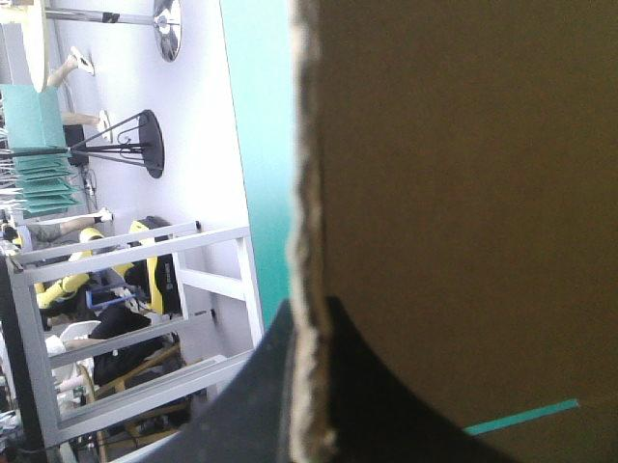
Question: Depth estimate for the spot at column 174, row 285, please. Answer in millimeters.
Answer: 3107

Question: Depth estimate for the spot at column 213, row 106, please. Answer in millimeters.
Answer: 2419

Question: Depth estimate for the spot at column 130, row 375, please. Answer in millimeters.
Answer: 3275

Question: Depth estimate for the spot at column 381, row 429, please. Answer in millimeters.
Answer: 65

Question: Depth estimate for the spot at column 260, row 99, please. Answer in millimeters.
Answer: 500

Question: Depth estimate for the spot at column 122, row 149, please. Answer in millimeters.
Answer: 3398

